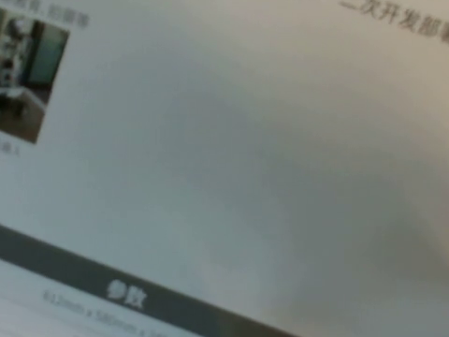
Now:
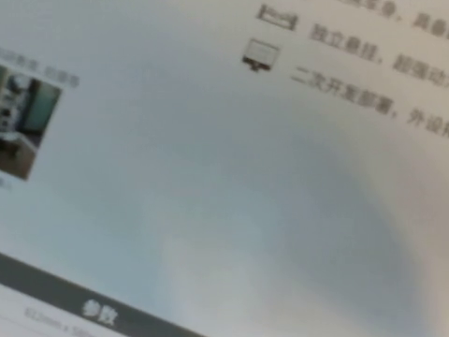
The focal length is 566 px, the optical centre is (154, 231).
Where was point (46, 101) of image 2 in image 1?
[52, 47]
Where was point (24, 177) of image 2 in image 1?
[33, 140]
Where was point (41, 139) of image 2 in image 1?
[50, 94]
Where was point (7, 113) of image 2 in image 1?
[9, 65]
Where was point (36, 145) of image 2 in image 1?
[45, 101]
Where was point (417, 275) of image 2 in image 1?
out of view
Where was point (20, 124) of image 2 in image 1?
[24, 77]
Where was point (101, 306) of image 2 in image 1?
[128, 287]
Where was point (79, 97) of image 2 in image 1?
[93, 42]
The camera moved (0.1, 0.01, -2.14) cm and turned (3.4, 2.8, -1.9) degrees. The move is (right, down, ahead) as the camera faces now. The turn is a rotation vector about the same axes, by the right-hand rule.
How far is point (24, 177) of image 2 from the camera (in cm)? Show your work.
In image 1: (33, 140)
Lens distortion: small
Without the rotation = (33, 140) rotated by (-3.4, -2.8, 1.9) degrees = (7, 169)
Shift in x = 7 − 24 = -17 px
Pixels from centre = 7 − 154 = -147 px
Depth = (focal length × move right − pixels from centre × move ahead) / shift = (566 × 0.1 − (-147) × (-2.14)) / (-17) = (56.6 − 314.58) / (-17) = -257.98 / (-17) = 15.2 cm
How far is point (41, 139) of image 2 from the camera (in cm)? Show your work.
In image 1: (50, 94)
Lens distortion: small
Without the rotation = (50, 94) rotated by (-3.4, -2.8, 1.9) degrees = (27, 124)
Shift in y = 124 − 139 = -15 px
Pixels from centre = 124 − 231 = -107 px
Depth = (focal length × move down − pixels from centre × move ahead) / shift = (566 × 0.01 − (-107) × (-2.14)) / (-15) = (5.66 − 228.98) / (-15) = -223.32 / (-15) = 14.9 cm
